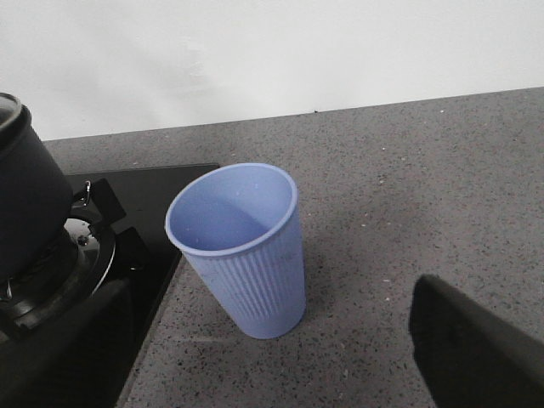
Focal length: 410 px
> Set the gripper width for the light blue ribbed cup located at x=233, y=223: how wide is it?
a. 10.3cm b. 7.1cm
b. 7.1cm
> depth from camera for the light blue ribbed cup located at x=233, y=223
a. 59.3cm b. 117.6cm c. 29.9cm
c. 29.9cm
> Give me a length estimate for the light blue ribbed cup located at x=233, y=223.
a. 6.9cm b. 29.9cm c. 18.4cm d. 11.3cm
d. 11.3cm
